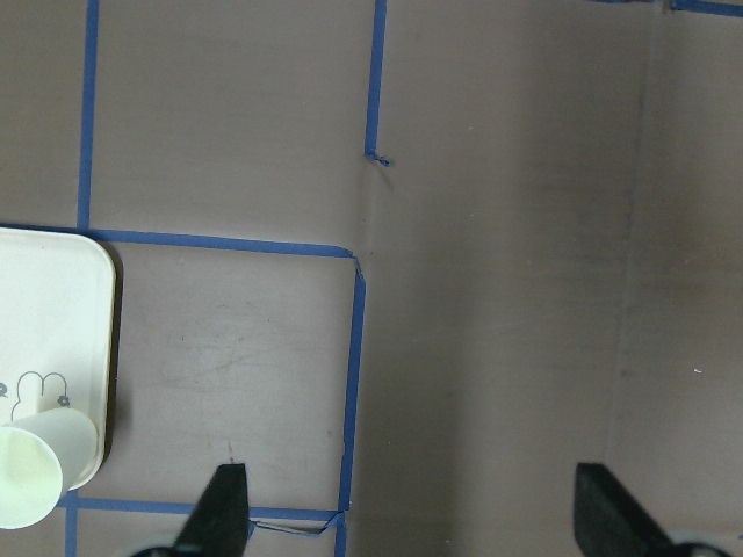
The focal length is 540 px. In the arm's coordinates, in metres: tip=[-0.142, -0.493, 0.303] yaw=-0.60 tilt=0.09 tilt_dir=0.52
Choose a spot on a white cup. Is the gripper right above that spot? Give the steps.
White cup: at (48, 447)
Going straight down, the gripper lands at: (378, 333)
Gap right in the picture ≈ -0.245 m
Gap up in the picture ≈ -0.066 m
Picture right, in the arm's axes = (cos(yaw), sin(yaw)) = (cos(-0.60), sin(-0.60)) = (0.825, -0.565)
Picture up, in the arm's axes = (-sin(yaw), cos(yaw)) = (0.565, 0.825)
Move = gap right × picture right + gap up × picture up = -0.245 × (0.825, -0.565) + (-0.066) × (0.565, 0.825) = (-0.239, 0.084) m
Goal = tip + move = (-0.142, -0.493) + (-0.239, 0.084) = (-0.381, -0.409) m
Length of the move = √((-0.239)² + 0.084²) = 0.253 m
Lined up (within 0.02 m)? 0.253 ≥ 0.02, so no
